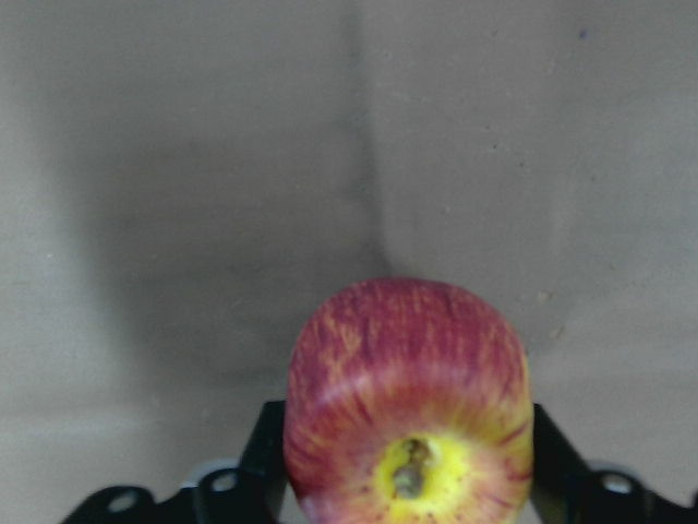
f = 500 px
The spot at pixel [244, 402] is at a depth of 17 centimeters.
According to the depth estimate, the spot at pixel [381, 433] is 11 centimeters from the camera.
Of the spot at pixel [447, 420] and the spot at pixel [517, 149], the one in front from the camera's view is the spot at pixel [447, 420].
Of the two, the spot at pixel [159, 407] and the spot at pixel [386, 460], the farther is the spot at pixel [159, 407].
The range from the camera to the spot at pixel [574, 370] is 17 centimeters.
